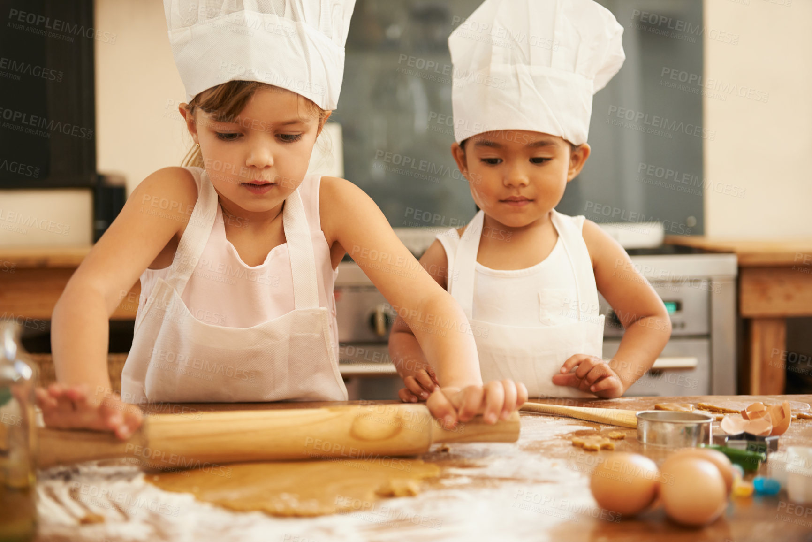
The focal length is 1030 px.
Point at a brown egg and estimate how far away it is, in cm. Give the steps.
Location: (692, 491)
Edges: (671, 461), (713, 520)
Size in pixels = sqrt((713 - 671)^2 + (520 - 461)^2) = 72 px
True size ≈ 5.4 cm
Depth = focal length * true size / size in pixels = 1030 * 5.4 / 72 = 77.2 cm
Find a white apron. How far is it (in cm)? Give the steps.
Location: (233, 350)
Edges: (129, 354), (329, 313)
Size in pixels = sqrt((329 - 129)^2 + (354 - 313)^2) = 204 px
True size ≈ 23.6 cm
Depth = focal length * true size / size in pixels = 1030 * 23.6 / 204 = 119.2 cm
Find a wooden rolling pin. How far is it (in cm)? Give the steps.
Location: (272, 436)
Edges: (41, 446), (519, 423)
Size in pixels = sqrt((519 - 41)^2 + (446 - 423)^2) = 479 px
True size ≈ 42.2 cm
Depth = focal length * true size / size in pixels = 1030 * 42.2 / 479 = 90.7 cm
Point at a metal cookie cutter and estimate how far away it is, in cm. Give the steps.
Location: (674, 428)
Edges: (637, 426), (710, 430)
Size in pixels = sqrt((710 - 637)^2 + (430 - 426)^2) = 73 px
True size ≈ 6.7 cm
Depth = focal length * true size / size in pixels = 1030 * 6.7 / 73 = 94.5 cm
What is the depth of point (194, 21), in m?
1.124
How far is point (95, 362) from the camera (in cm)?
98.0
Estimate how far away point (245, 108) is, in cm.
107.5
